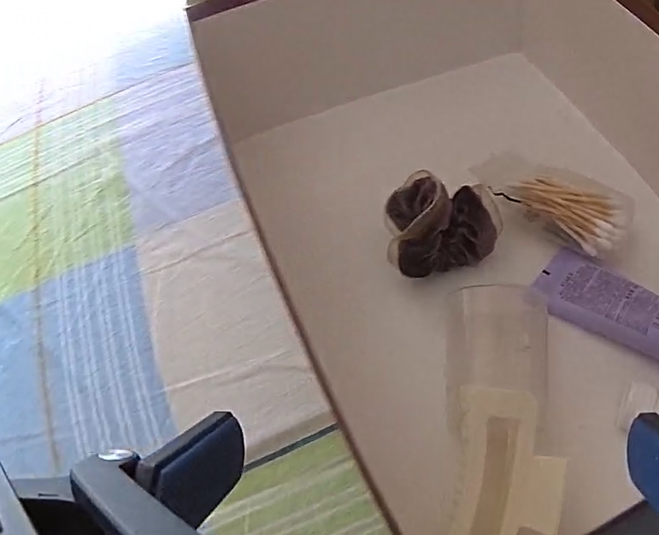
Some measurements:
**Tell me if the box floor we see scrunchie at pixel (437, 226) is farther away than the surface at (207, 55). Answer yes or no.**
no

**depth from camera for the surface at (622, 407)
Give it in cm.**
Looks like 28.7cm.

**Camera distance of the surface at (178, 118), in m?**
0.471m.

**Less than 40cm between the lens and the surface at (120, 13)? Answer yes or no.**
no

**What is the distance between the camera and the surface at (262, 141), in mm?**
Approximately 434mm.

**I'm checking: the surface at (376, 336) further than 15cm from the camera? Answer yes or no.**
yes

